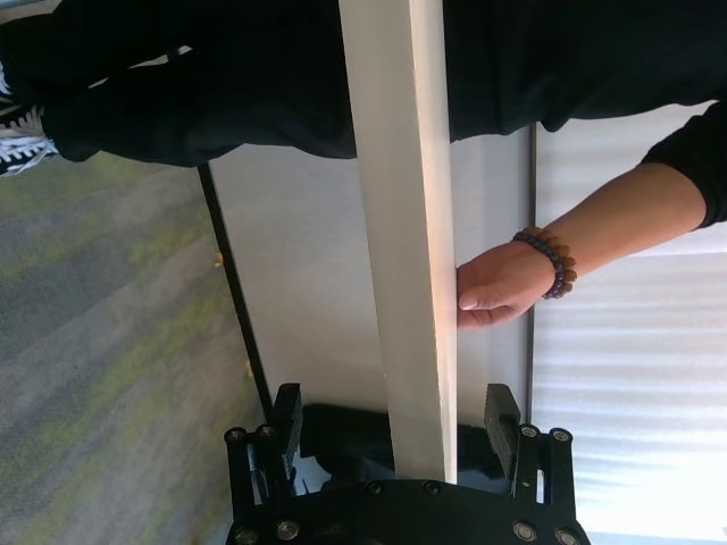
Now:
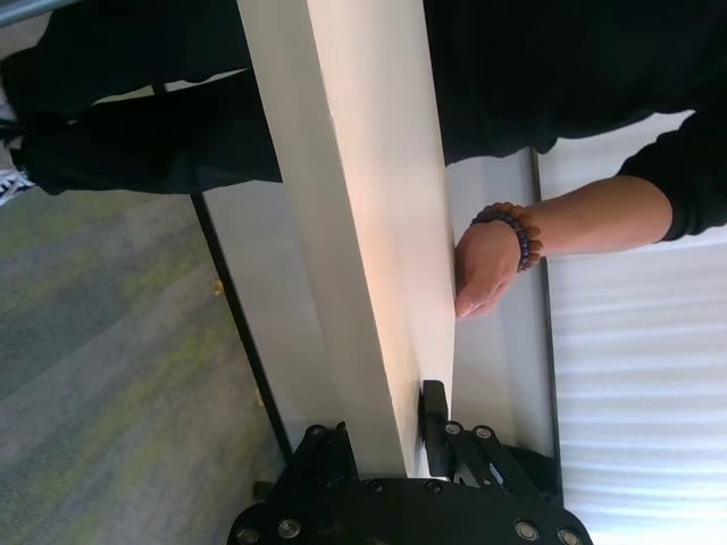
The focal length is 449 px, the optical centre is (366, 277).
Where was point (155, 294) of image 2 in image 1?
[160, 262]
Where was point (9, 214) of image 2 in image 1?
[33, 175]
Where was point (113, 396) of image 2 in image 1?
[117, 357]
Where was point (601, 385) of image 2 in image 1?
[574, 377]
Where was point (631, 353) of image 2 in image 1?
[604, 349]
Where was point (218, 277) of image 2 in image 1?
[219, 250]
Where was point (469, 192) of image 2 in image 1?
[468, 186]
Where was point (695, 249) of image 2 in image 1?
[671, 257]
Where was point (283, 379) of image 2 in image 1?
[274, 353]
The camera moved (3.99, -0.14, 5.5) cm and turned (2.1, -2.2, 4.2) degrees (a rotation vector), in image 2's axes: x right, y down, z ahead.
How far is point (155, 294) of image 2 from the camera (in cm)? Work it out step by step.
In image 1: (160, 262)
Lens distortion: small
Without the rotation = (160, 262) rotated by (-2.1, 2.2, -4.2) degrees = (181, 293)
Shift in x = 181 - 155 = 26 px
Pixels from centre = 181 - 366 = -185 px
Depth = (focal length * move right - pixels from centre * move ahead) / shift = (449 * 3.99 - (-185) * 5.5) / 26 = (1791.51 - (-1017.5)) / 26 = 2809.01 / 26 = 108.0 cm
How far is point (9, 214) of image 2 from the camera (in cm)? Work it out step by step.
In image 1: (33, 175)
Lens distortion: small
Without the rotation = (33, 175) rotated by (-2.1, 2.2, -4.2) degrees = (55, 218)
Shift in x = 55 - 9 = 46 px
Pixels from centre = 55 - 366 = -311 px
Depth = (focal length * move right - pixels from centre * move ahead) / shift = (449 * 3.99 - (-311) * 5.5) / 46 = (1791.51 - (-1710.5)) / 46 = 3502.01 / 46 = 76.1 cm
